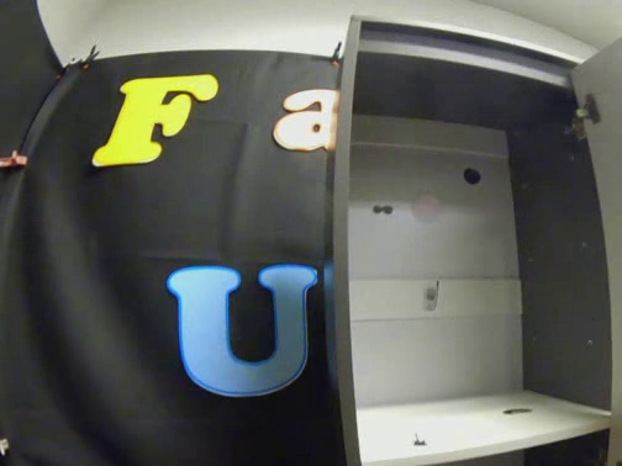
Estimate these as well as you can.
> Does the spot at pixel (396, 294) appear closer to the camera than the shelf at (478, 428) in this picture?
no
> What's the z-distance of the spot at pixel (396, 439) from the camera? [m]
Seen from the camera, the spot at pixel (396, 439) lies at a depth of 0.393 m.
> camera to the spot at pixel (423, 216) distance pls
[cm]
Looking through the camera, the spot at pixel (423, 216) is about 71.4 cm away.
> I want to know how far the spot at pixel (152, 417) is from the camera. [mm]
The spot at pixel (152, 417) has a depth from the camera of 730 mm.
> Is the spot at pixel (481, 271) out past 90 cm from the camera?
no
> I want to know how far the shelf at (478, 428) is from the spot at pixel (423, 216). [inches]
The distance of the shelf at (478, 428) from the spot at pixel (423, 216) is about 17.5 in.
